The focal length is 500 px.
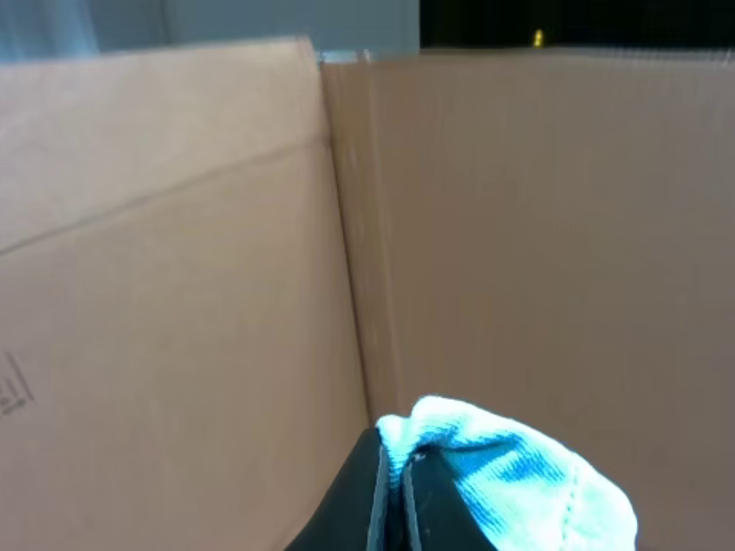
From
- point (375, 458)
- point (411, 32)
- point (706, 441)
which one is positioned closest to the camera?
point (375, 458)

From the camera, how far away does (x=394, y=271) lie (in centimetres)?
82.3

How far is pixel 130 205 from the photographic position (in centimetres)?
55.1

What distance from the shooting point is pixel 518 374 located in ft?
2.509

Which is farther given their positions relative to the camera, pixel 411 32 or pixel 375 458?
pixel 411 32

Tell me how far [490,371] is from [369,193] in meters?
0.343

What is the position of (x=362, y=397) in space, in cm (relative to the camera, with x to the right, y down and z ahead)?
(-1.0, 24.8, 101.8)

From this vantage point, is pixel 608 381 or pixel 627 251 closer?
pixel 627 251

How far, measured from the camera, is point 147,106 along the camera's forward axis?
1.789 ft

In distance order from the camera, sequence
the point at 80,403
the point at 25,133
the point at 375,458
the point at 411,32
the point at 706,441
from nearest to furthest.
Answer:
the point at 375,458
the point at 25,133
the point at 80,403
the point at 706,441
the point at 411,32

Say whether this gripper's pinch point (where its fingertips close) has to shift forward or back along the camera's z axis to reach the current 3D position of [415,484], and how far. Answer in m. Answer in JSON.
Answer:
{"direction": "back", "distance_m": 0.025}

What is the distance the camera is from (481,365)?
0.796 m

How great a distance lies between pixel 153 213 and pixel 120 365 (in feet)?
0.569

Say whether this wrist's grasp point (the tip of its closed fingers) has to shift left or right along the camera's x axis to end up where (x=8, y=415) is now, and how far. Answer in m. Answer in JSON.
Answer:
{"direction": "left", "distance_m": 0.342}

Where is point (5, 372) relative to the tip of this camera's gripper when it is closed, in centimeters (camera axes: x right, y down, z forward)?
(-34.0, 5.6, 38.1)

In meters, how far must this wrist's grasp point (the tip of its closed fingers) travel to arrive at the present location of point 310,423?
0.825

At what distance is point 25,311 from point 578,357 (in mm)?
665

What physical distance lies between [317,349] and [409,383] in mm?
181

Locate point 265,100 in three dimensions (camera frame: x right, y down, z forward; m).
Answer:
(-0.136, -0.235, 0.675)

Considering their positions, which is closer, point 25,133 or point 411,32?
point 25,133

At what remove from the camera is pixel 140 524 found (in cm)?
62.1

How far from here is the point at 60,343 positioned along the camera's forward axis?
51.3 cm

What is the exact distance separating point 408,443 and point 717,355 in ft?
2.182

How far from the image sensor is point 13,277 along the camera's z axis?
18.53 inches

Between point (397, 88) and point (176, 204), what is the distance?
33.3 cm

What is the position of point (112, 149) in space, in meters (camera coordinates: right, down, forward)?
(-0.262, -0.130, 0.525)

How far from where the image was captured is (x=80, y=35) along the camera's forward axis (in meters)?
2.050
